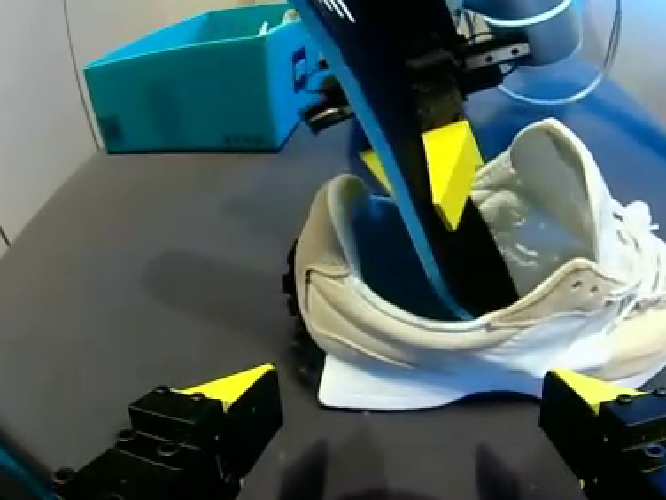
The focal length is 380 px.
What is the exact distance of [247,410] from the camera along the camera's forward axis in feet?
0.310

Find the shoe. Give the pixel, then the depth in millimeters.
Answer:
[580, 275], 126 millimeters

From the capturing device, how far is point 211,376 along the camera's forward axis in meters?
0.229

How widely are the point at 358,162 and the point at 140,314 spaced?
0.270 metres

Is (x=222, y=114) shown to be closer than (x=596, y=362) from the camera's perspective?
No

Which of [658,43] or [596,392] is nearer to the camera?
[596,392]

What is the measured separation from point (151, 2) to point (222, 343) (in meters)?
2.444

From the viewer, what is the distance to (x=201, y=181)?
1.317 ft

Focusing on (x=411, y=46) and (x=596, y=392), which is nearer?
(x=596, y=392)

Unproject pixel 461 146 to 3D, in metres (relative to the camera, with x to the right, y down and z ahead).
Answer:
(0.049, -0.040, 0.135)

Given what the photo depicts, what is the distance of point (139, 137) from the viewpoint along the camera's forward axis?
1.510 feet

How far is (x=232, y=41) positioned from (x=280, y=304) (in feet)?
0.901

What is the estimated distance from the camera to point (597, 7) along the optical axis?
4.345 ft

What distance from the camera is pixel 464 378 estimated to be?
173 mm

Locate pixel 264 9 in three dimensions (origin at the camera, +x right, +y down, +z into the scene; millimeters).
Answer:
(-161, -468, 631)

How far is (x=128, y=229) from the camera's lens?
13.82 inches

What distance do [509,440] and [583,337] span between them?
0.247ft

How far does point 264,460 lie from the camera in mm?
187
